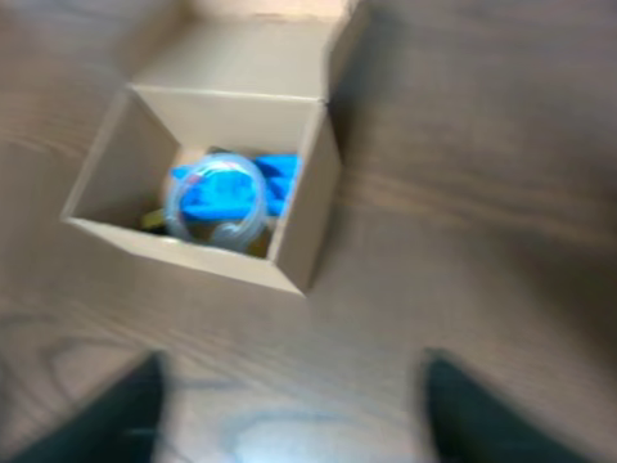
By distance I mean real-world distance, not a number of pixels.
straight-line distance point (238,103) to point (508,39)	28.3 cm
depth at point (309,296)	37.1 cm
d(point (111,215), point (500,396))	35.8 cm
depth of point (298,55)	36.7 cm
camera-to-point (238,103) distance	35.0 cm
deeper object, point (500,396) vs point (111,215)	Point (111,215)
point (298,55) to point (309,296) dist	21.3 cm
